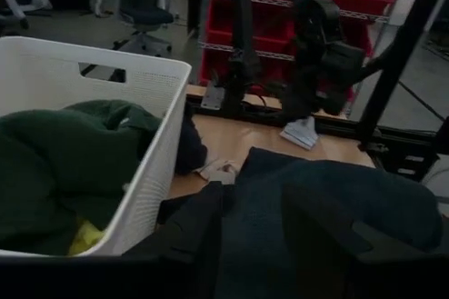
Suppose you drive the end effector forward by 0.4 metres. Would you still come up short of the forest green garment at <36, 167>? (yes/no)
No
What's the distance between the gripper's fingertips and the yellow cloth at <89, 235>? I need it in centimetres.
I estimate 28.6 centimetres.
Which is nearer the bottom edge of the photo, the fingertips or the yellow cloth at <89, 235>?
The yellow cloth at <89, 235> is nearer the bottom of the photo than the fingertips.
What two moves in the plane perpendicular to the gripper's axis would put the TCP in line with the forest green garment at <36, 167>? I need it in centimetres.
Move the gripper 20.6 centimetres to the left and 7.1 centimetres down.
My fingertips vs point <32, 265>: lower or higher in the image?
In the image, the fingertips appear higher than point <32, 265>.
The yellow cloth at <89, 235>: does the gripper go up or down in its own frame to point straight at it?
For pointing at the yellow cloth at <89, 235>, the required vertical shift in the tool frame is down.
